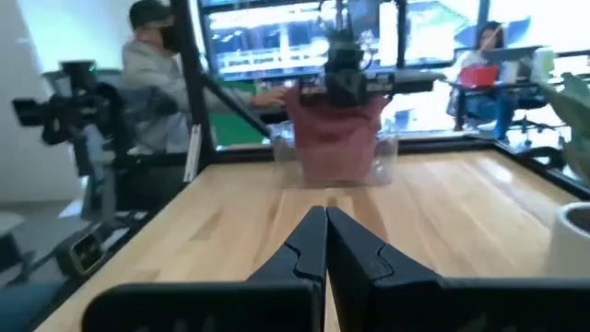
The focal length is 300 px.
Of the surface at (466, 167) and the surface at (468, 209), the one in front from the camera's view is the surface at (468, 209).
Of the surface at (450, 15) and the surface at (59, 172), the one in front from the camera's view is the surface at (59, 172).
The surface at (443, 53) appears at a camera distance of 2.98 meters.
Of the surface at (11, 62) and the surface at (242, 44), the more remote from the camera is the surface at (242, 44).
